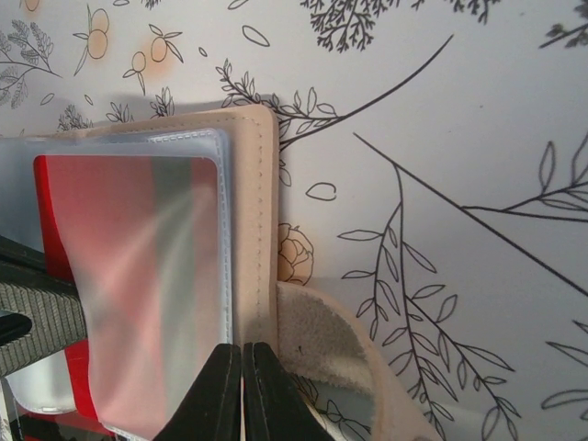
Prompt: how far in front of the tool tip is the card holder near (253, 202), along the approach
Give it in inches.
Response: About 0.5 in along the axis.

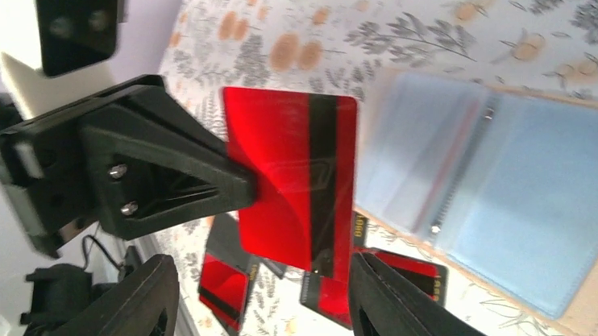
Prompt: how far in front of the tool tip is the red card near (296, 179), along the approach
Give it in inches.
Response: About 1.8 in along the axis.

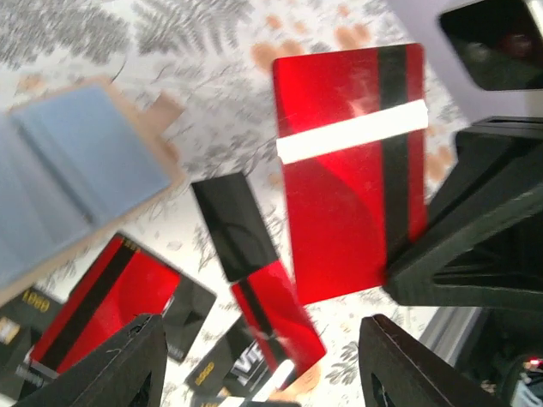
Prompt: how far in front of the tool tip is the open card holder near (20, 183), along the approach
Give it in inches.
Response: About 5.4 in along the axis.

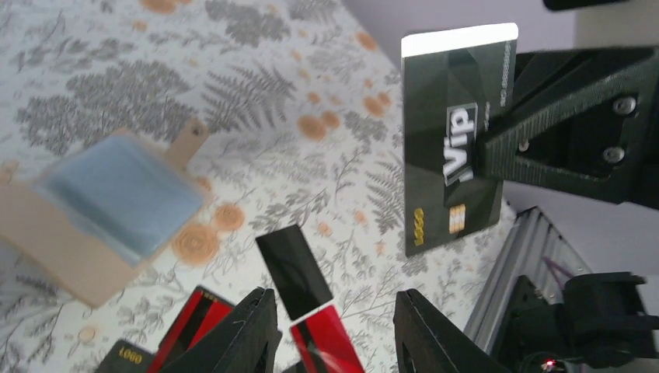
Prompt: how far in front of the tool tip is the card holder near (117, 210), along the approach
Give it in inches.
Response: About 6.0 in along the axis.

